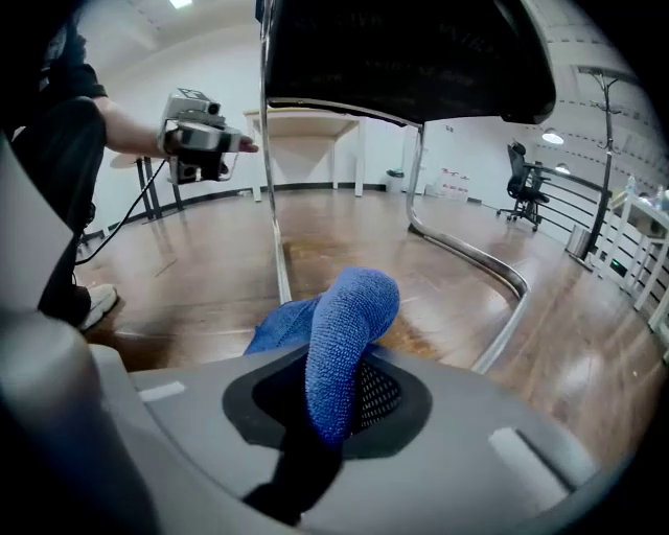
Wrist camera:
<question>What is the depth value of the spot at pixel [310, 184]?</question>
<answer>approximately 207.7 centimeters</answer>
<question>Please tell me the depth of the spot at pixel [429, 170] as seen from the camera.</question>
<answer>approximately 219.1 centimeters</answer>
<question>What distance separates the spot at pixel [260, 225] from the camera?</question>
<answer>approximately 58.6 centimeters</answer>
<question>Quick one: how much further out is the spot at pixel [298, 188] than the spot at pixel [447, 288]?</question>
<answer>approximately 179.9 centimeters</answer>
